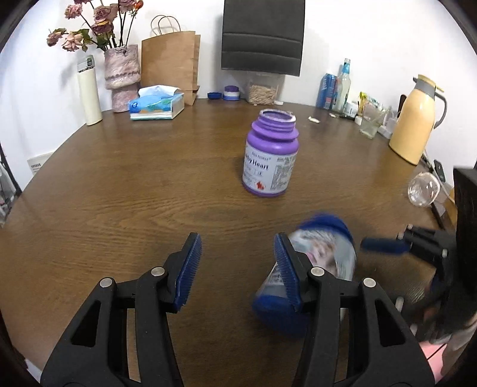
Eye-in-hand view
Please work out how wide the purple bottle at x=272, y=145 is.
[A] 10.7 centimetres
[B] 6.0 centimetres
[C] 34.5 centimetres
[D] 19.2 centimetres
[B]
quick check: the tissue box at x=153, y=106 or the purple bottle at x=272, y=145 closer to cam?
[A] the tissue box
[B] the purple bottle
[B]
